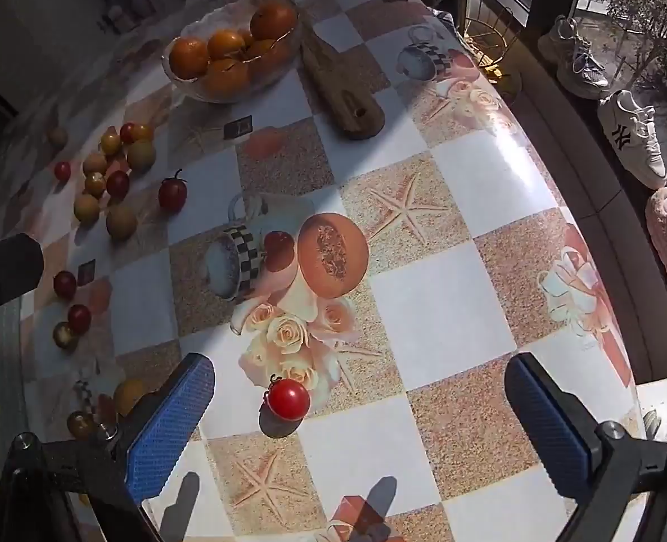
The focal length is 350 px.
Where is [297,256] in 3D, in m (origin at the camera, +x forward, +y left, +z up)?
(0.205, 0.021, 0.009)

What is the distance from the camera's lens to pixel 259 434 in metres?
0.178

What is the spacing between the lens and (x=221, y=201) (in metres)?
0.230

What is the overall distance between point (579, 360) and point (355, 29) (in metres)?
0.312

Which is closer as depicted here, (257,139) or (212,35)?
(257,139)

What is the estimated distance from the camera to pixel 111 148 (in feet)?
0.866

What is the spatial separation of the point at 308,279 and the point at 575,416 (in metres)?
0.157

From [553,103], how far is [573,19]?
0.845 feet

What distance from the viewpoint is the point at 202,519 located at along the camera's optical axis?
0.166 m

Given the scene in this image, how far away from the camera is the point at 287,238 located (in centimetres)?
21.0

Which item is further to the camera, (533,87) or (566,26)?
(533,87)

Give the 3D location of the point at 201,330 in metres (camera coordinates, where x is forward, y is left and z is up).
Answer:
(0.203, 0.083, -0.037)

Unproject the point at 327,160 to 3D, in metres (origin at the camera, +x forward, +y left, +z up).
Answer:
(0.223, 0.005, 0.074)

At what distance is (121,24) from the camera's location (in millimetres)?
827

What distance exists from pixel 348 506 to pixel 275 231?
168 millimetres

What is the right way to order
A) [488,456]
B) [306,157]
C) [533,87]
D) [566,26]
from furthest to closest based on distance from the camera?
[533,87]
[566,26]
[306,157]
[488,456]

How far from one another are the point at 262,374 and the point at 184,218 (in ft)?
0.409

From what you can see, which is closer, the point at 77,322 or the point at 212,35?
the point at 77,322

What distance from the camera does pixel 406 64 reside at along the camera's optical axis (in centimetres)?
23.0

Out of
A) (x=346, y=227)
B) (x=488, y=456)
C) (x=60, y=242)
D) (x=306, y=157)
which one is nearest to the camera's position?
(x=488, y=456)

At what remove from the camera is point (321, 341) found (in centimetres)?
18.7

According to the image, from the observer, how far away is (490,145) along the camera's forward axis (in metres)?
0.196

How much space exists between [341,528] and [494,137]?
0.256 m
